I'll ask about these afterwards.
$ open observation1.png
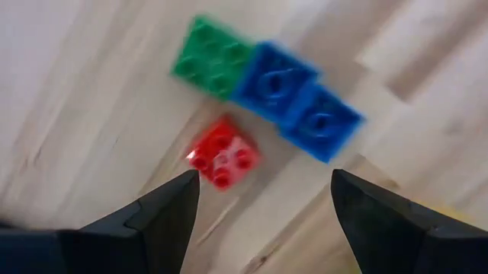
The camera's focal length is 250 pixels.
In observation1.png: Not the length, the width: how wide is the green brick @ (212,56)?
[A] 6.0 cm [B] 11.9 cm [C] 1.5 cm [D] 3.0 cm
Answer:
[D] 3.0 cm
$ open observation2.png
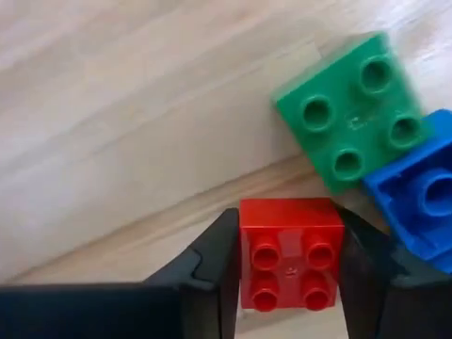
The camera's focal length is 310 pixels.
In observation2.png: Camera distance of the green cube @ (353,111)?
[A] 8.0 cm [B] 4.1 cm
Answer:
[A] 8.0 cm
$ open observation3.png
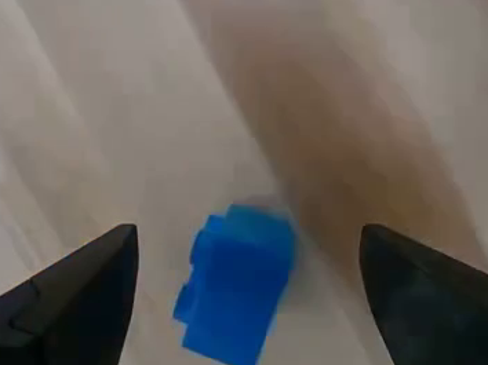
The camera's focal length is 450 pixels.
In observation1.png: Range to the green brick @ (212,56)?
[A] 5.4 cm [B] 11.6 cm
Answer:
[B] 11.6 cm
